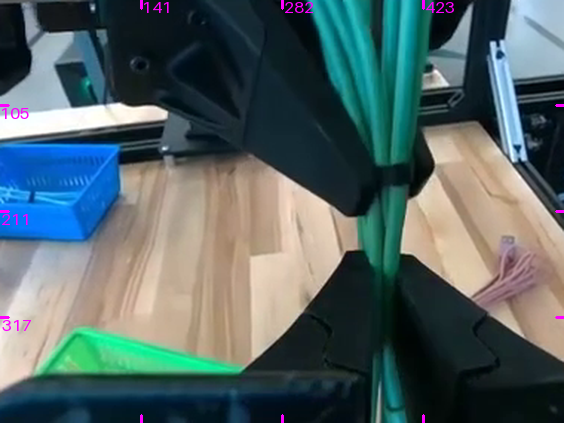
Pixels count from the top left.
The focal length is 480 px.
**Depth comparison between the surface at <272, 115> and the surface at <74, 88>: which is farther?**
surface at <74, 88>

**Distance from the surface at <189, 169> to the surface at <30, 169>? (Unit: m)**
0.190

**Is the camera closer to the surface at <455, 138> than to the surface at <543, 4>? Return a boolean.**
True

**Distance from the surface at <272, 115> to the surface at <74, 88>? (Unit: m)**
2.045

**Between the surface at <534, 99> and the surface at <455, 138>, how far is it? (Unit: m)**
0.138

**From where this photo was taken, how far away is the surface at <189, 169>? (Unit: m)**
0.628

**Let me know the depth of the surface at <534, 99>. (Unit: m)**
0.633

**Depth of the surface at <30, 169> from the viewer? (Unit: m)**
0.624

